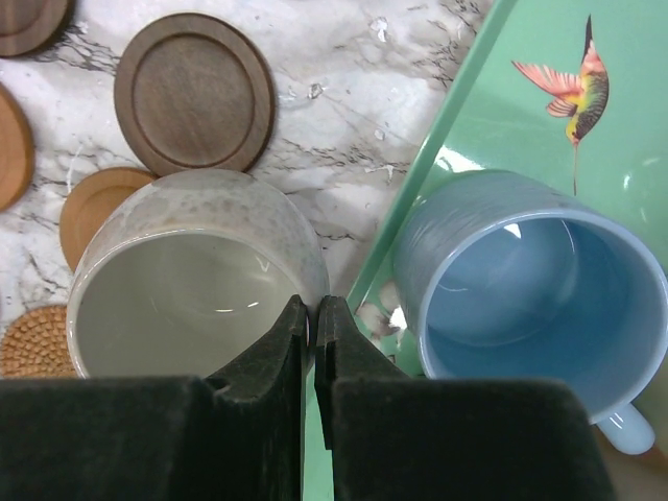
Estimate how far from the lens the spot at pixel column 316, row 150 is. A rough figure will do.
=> Roughly 228mm
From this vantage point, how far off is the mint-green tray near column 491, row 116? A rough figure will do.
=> Roughly 211mm
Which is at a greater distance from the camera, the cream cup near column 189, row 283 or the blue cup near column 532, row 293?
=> The blue cup
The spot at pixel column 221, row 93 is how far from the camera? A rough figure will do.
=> Roughly 219mm
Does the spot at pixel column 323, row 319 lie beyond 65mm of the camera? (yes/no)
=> Yes
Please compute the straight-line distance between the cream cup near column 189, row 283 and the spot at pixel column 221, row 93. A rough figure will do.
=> Roughly 105mm
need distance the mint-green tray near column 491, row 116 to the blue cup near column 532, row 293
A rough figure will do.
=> Roughly 99mm
